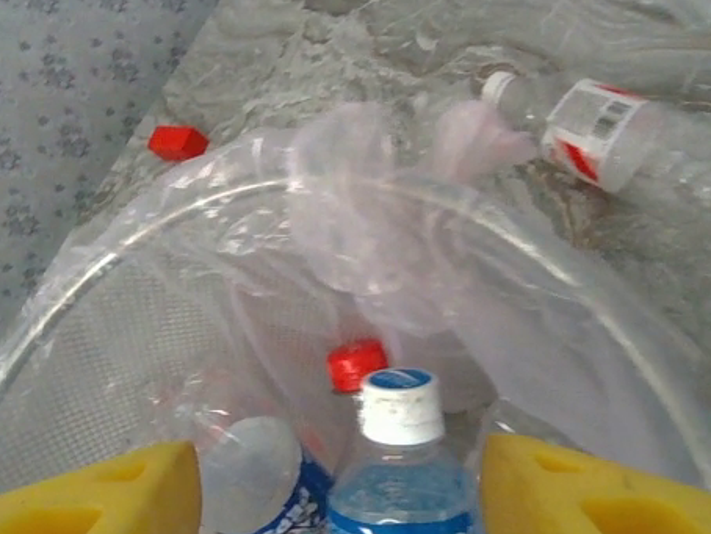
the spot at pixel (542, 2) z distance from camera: 536 mm
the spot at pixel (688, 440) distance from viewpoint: 124 mm
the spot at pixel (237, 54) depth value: 709 mm
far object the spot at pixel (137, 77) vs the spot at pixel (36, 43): the spot at pixel (137, 77)
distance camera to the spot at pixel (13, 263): 737 mm
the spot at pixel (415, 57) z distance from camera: 577 mm
